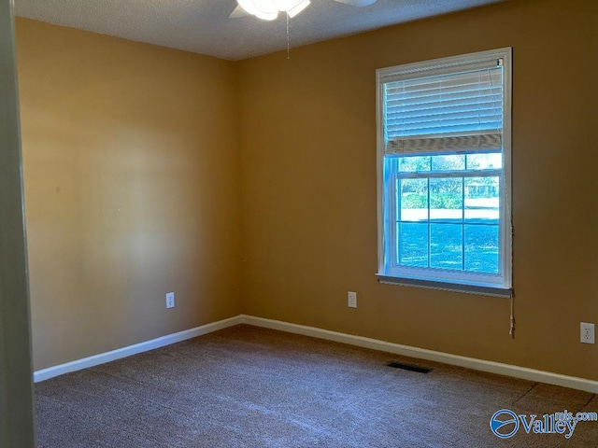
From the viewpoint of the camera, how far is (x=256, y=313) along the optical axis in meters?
5.03

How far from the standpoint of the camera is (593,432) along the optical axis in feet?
8.96

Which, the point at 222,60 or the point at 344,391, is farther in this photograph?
the point at 222,60

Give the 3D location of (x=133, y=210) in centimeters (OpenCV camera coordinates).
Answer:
(-129, -11, 420)

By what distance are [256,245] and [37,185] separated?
77.7 inches

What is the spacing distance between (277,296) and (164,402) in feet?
5.80

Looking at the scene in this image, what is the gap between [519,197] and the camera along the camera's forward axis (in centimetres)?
346

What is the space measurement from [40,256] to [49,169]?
59 centimetres

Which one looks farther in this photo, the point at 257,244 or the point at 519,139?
the point at 257,244

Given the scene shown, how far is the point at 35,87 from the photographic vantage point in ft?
11.8

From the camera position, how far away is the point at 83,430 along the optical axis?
9.51ft

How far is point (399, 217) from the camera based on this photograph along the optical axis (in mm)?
4074

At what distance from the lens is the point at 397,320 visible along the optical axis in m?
4.10

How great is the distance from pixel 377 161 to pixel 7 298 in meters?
3.72

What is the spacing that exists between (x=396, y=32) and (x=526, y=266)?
1884mm

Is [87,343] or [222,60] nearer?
[87,343]

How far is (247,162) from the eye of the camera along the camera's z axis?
16.3 feet

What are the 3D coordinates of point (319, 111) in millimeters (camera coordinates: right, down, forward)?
(164, -918, 4414)

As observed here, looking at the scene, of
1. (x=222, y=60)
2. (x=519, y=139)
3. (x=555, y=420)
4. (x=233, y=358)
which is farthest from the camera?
(x=222, y=60)

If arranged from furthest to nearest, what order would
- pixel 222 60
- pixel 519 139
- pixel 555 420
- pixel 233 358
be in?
pixel 222 60 > pixel 233 358 > pixel 519 139 > pixel 555 420

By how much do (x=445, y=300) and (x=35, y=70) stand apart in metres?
3.19

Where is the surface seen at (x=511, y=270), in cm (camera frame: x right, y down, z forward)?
(138, 30, 352)

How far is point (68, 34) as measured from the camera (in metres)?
3.75
